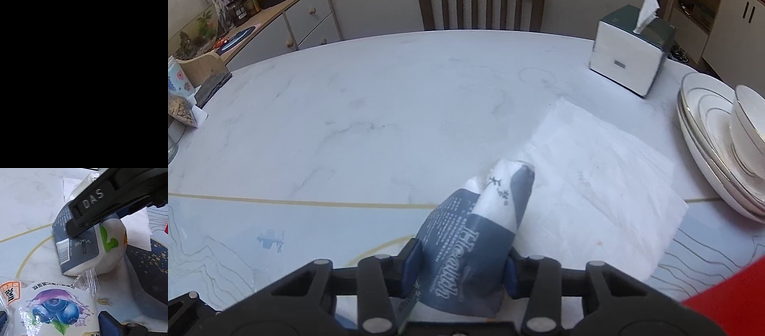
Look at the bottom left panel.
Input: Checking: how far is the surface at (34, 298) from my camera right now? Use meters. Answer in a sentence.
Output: The z-distance from the camera to the surface at (34, 298) is 0.121 metres.
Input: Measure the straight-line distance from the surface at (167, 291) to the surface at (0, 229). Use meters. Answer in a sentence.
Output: distance from the surface at (167, 291) to the surface at (0, 229) is roughly 0.231 metres
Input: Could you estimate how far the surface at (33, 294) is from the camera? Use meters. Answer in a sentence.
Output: From the lens, the surface at (33, 294) is about 0.123 metres away.
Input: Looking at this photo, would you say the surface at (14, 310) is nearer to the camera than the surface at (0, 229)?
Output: Yes
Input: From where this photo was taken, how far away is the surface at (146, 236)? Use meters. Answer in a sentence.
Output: In camera coordinates, the surface at (146, 236) has a depth of 0.297 metres.
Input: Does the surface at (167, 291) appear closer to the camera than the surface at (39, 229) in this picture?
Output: Yes
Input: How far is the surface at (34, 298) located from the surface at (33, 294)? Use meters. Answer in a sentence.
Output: The distance separating the surface at (34, 298) and the surface at (33, 294) is roughly 0.003 metres.
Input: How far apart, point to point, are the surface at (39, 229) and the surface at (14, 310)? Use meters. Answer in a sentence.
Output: Going straight from the surface at (39, 229) to the surface at (14, 310) covers 0.162 metres.
